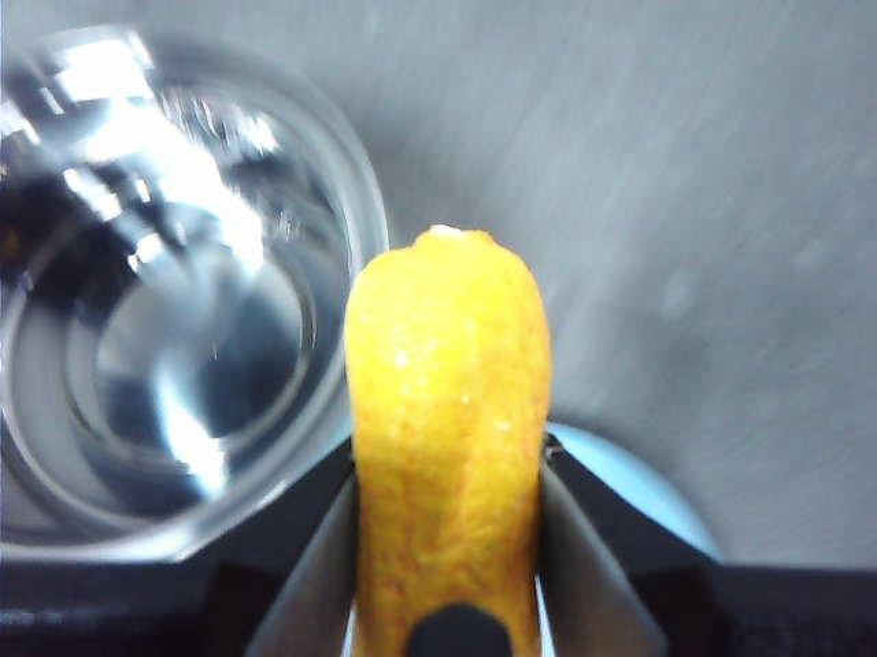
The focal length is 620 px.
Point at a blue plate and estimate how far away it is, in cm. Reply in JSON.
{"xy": [644, 494], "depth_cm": 32.0}
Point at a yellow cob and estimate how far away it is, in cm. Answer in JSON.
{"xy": [446, 438], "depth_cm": 9.6}
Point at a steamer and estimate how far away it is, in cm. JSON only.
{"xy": [152, 315], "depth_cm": 34.2}
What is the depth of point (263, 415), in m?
0.317
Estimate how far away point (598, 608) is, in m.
0.088
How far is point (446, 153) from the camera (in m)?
0.409
